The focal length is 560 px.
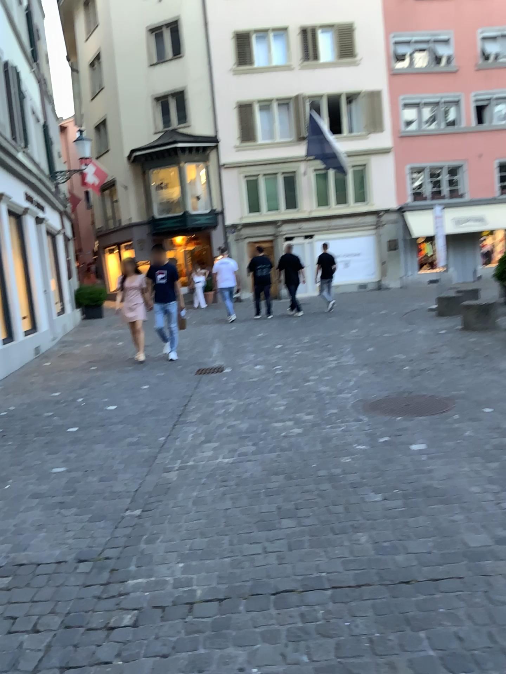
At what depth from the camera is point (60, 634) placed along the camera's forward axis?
208cm

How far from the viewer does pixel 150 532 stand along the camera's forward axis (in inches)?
110

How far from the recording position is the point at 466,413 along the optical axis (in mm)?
4215

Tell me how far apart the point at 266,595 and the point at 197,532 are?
0.68 metres

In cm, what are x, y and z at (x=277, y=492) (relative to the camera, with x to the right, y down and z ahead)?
(14, 90, 311)

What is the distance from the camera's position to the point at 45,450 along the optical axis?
4.27m

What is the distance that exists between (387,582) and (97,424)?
3311mm

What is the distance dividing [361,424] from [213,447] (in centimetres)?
112

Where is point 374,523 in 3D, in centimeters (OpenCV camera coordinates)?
(57, 90, 261)

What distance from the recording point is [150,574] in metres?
2.41

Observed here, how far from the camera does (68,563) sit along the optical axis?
8.44 ft

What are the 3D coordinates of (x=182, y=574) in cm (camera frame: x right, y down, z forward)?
(-29, 103, 238)

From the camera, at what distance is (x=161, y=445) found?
4.21m

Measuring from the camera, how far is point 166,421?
15.9ft

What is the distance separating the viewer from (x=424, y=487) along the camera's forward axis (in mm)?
2965

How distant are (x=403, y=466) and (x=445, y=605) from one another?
4.42 feet

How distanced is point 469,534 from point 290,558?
2.58 feet
